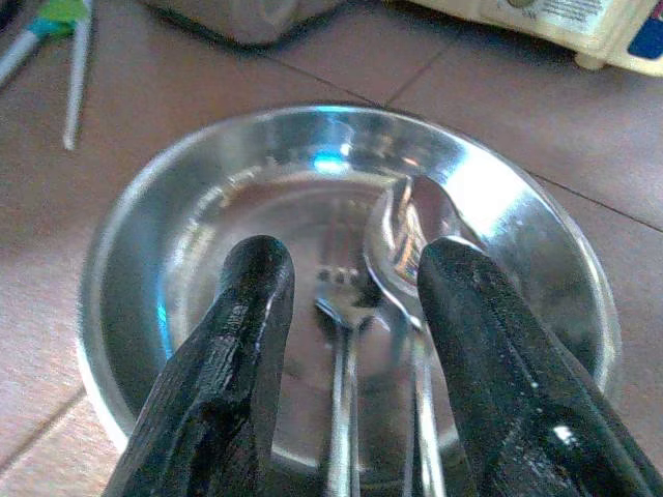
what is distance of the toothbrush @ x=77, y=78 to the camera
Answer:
I'd say 23.3 cm.
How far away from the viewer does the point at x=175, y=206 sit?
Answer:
I'd say 17.0 cm.
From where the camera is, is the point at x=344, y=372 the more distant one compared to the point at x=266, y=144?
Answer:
No.
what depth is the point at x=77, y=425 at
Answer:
12.7 cm from the camera.
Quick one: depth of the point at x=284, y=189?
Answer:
About 19.9 cm.
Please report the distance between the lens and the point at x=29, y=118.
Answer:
Maybe 21.2 cm.
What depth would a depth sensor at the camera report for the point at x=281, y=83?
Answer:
Looks like 24.8 cm.
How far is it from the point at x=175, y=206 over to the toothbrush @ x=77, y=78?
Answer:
About 12.9 cm, straight-line.
